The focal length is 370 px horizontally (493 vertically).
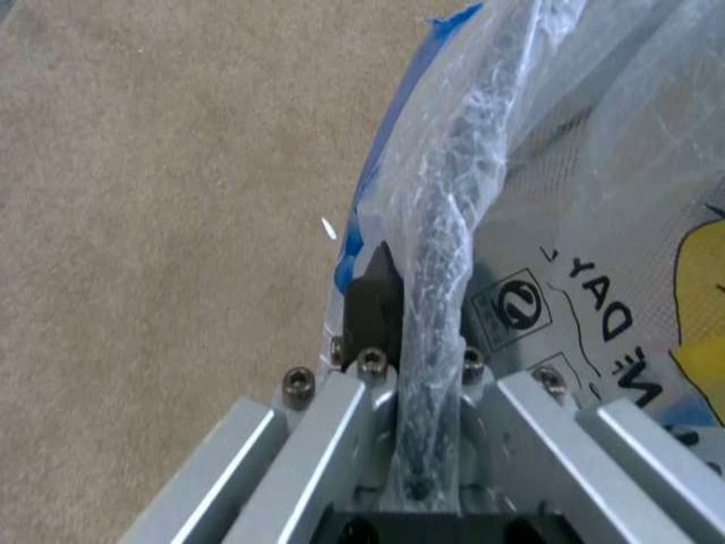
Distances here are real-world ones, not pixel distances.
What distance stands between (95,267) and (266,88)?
0.926 ft

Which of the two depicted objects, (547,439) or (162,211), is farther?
(162,211)

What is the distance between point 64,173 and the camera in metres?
0.436

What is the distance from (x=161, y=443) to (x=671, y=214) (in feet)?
1.462

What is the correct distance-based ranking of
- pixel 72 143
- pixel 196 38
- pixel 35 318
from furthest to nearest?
pixel 196 38 > pixel 72 143 > pixel 35 318

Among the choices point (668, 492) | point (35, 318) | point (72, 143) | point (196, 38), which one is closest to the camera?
point (668, 492)

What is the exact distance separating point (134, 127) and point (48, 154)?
0.097m

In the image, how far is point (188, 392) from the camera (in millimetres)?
396

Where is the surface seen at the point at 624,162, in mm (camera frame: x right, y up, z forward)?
(144, 46, 200)

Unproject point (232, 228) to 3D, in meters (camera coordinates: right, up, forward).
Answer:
(-0.159, 0.042, 0.453)

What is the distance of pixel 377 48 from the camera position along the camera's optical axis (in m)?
0.597

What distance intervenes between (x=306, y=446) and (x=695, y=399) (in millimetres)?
220

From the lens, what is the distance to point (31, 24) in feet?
1.630

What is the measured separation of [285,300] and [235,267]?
6.7 centimetres

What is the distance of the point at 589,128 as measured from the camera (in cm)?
19.5

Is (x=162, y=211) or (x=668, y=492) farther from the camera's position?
(x=162, y=211)

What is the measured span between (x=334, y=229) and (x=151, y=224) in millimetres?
220

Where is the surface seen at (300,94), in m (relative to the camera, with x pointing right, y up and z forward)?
(-0.091, 0.199, 0.543)

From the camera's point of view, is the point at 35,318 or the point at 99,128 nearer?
the point at 35,318

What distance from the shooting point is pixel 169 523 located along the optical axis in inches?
2.47

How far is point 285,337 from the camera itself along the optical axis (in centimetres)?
43.3

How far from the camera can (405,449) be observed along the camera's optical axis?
9.8 centimetres

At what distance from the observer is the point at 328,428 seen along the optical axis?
0.080 metres
